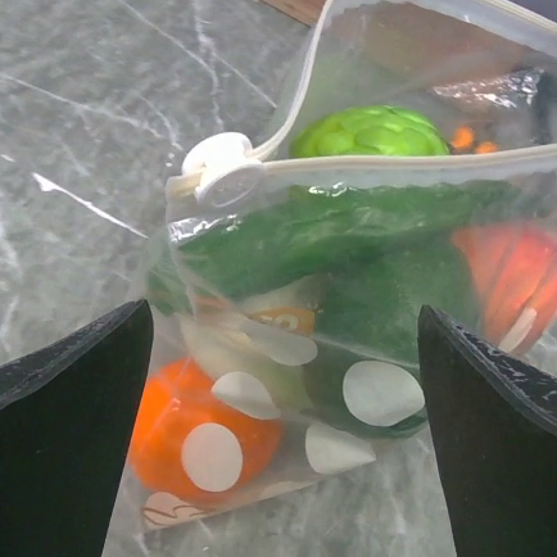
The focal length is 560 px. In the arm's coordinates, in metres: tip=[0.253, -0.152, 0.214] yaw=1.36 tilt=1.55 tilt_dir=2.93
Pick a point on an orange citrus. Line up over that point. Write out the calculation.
Orange citrus: at (194, 422)
Where the gripper would land: (240, 449)
Gap right in the picture ≈ -0.021 m
Gap up in the picture ≈ 0.011 m
Picture right, in the arm's axes = (cos(yaw), sin(yaw)) = (cos(1.36), sin(1.36)) = (0.209, 0.978)
Picture up, in the arm's axes = (-sin(yaw), cos(yaw)) = (-0.978, 0.209)
Move = gap right × picture right + gap up × picture up = -0.021 × (0.209, 0.978) + 0.011 × (-0.978, 0.209) = (-0.015, -0.018) m
New position = tip + move = (0.253, -0.152) + (-0.015, -0.018) = (0.238, -0.170) m
Distance to move = √((-0.015)² + (-0.018)²) = 0.023 m
Lined up already (within 0.02 m)? 0.023 ≥ 0.02, so no
